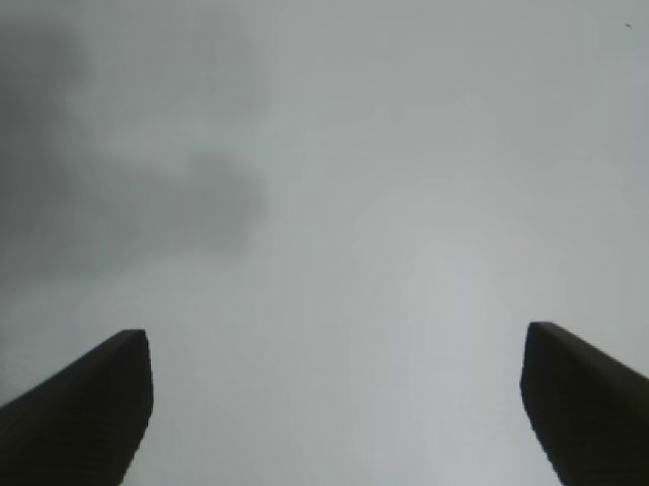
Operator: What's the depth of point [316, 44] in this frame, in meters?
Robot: That's 0.329 m.
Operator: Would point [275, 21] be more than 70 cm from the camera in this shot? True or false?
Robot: False
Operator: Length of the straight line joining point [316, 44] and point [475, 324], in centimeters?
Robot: About 21.7 cm.
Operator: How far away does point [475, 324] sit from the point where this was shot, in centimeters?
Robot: Estimated at 35.2 cm.
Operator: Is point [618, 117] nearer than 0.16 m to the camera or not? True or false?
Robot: False
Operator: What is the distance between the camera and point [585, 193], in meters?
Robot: The camera is 0.352 m from point [585, 193].
